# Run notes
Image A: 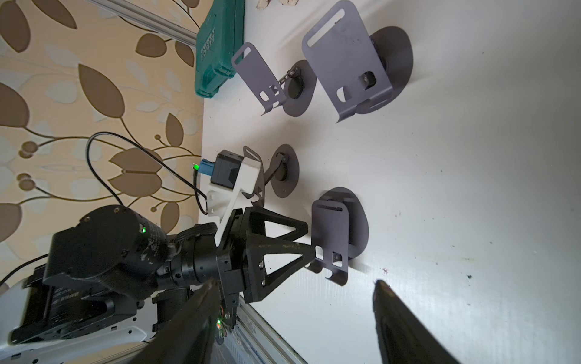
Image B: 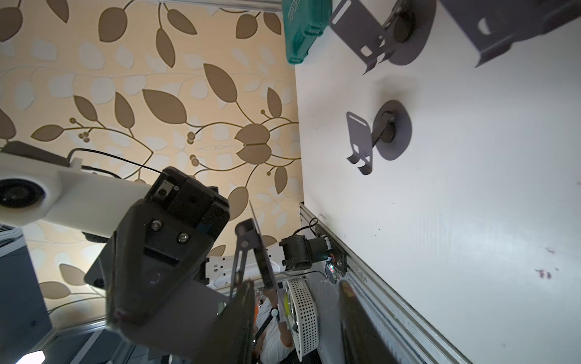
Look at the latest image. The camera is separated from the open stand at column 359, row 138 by 30.8 centimeters.
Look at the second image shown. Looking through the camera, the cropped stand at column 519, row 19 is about 14.4 centimeters away.
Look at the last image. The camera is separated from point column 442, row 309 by 27.1 centimeters.
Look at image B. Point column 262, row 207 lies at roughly 87.6 centimeters from the camera.
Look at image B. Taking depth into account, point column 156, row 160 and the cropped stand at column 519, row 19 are 90.0 centimeters apart.
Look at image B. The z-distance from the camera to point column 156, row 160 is 74.7 centimeters.
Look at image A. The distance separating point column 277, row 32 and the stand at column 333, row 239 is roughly 35.8 centimeters.
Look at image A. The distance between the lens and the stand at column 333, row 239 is 24.4 centimeters.
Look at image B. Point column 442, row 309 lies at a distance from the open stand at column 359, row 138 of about 24.3 centimeters.
